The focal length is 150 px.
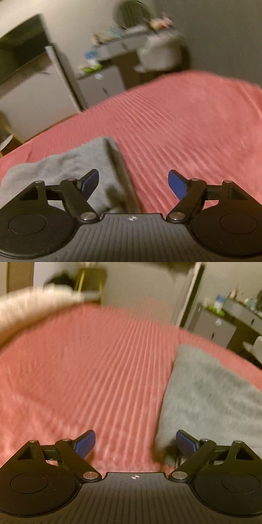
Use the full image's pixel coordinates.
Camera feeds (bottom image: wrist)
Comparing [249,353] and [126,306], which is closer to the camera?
[249,353]

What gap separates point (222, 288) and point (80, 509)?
2.056m

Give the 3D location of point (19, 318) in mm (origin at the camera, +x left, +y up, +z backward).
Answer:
(342, 230, -329)

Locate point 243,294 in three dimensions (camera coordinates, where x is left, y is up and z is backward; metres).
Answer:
(-1.318, 1.198, -1.146)

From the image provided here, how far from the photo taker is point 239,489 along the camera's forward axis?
42 millimetres

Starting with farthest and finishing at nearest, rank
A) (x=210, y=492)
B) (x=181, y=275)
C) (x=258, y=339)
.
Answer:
(x=181, y=275)
(x=258, y=339)
(x=210, y=492)

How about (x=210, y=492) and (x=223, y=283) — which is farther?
(x=223, y=283)

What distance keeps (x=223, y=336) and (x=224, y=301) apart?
1.596 ft

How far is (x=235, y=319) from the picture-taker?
1.180 m

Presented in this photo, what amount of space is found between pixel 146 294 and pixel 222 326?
965 millimetres

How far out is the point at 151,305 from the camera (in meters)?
1.647

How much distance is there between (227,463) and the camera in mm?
60

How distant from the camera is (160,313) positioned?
5.520ft

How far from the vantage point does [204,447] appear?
8.5 centimetres

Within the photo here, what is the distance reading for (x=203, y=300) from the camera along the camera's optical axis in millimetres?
1388

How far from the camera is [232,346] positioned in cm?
137.6

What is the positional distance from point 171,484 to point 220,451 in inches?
1.87
